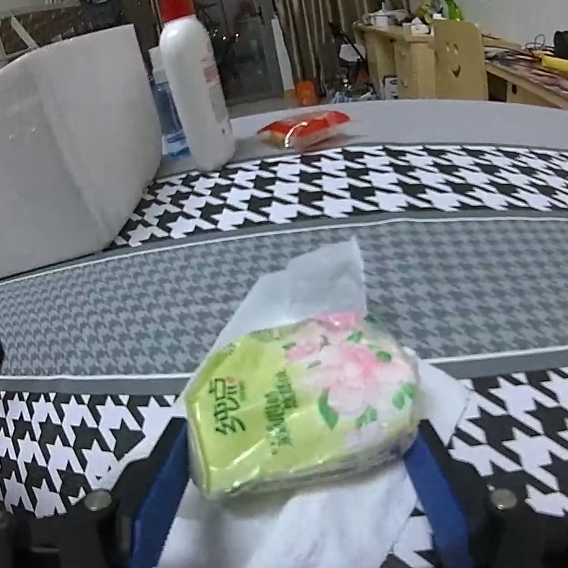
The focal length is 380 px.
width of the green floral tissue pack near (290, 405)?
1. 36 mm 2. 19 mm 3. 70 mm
3
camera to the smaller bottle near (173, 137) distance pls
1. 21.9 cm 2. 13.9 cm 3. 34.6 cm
3
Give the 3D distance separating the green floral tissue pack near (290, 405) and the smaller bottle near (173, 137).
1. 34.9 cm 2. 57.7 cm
1
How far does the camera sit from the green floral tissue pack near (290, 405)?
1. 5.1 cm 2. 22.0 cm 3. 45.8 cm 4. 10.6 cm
4
